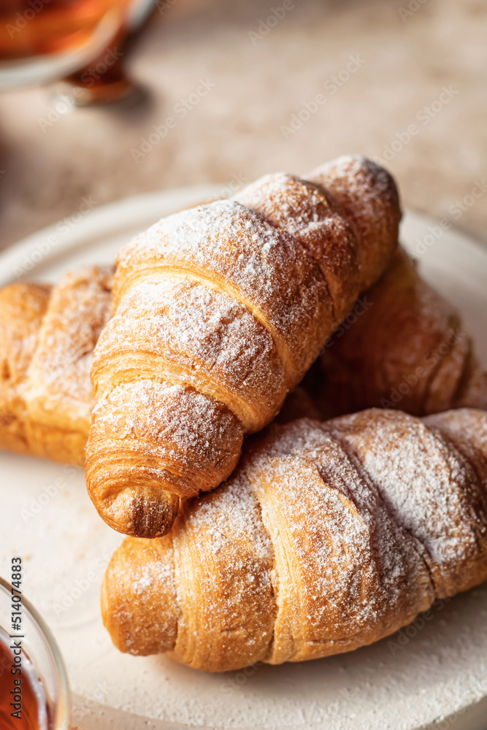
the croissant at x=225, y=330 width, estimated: 5.8 cm
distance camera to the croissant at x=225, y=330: 30.1 cm
